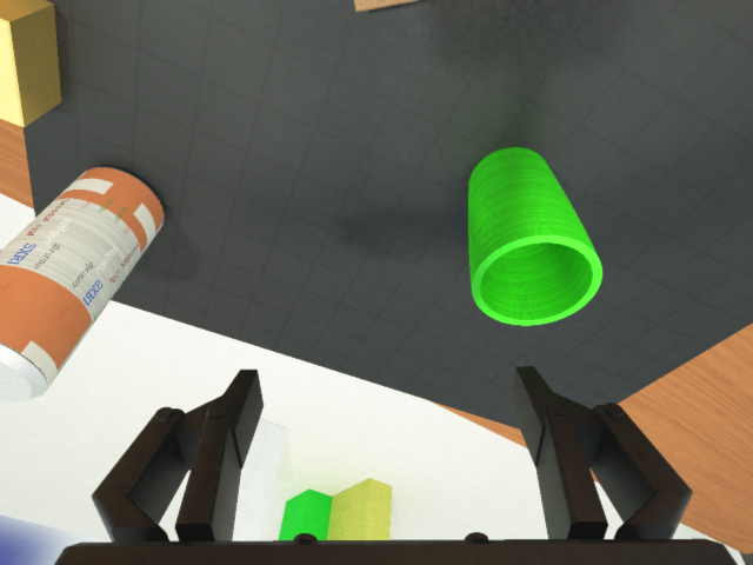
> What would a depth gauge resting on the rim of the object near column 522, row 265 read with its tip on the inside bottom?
3.1 in.
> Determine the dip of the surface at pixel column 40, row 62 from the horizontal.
90 degrees.
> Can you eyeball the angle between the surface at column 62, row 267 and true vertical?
0 degrees.
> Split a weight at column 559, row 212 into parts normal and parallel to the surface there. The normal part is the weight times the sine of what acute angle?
2 degrees.
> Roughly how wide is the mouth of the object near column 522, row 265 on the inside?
1.9 in.
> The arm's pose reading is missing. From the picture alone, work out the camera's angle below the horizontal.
46 degrees.
